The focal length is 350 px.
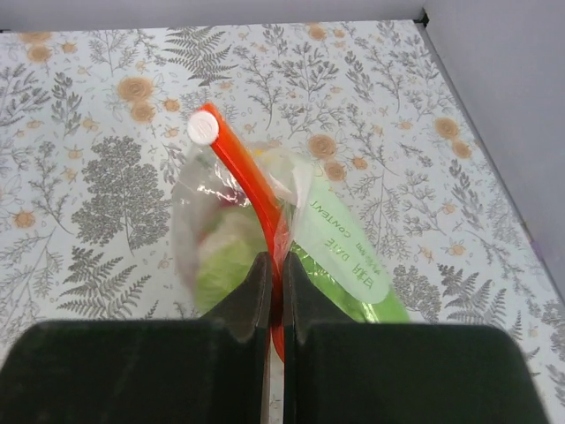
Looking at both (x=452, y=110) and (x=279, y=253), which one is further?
(x=452, y=110)

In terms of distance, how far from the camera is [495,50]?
0.497 metres

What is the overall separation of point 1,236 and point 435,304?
0.487m

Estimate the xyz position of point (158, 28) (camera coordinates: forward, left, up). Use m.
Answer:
(0.548, 0.198, 0.298)

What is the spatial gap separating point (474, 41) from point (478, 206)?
0.266 m

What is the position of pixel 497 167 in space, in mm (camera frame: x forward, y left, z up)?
(519, -324, 73)

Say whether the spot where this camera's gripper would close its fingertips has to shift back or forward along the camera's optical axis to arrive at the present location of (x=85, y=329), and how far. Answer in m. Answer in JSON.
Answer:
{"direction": "back", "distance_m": 0.115}

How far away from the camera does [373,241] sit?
0.425 metres

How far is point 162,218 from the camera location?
1.310 ft

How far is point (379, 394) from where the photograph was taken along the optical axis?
0.030m

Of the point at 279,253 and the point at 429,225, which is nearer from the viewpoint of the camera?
the point at 279,253

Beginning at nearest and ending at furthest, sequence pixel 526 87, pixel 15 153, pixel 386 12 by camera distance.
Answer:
pixel 15 153, pixel 526 87, pixel 386 12

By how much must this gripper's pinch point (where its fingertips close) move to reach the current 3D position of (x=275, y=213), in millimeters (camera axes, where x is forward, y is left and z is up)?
(8, 2, 20)

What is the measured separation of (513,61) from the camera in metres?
0.473

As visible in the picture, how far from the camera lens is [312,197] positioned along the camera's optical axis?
0.165 metres

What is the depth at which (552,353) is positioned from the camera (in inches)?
15.69

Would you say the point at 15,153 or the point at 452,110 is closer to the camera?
the point at 15,153

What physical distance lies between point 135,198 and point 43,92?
20.1cm

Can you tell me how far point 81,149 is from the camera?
0.420 meters

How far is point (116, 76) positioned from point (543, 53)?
1.826 feet

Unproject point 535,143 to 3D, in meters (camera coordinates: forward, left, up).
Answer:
(0.458, -0.338, 0.097)

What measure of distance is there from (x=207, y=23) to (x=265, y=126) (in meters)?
0.237

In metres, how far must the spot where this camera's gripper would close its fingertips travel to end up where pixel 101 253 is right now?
0.298

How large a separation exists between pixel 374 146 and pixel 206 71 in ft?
0.868

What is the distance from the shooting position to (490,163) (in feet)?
1.714

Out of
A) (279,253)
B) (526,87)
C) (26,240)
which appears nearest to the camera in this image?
(279,253)

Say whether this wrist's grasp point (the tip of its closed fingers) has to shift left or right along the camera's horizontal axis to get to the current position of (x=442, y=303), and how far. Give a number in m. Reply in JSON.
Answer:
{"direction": "right", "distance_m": 0.189}
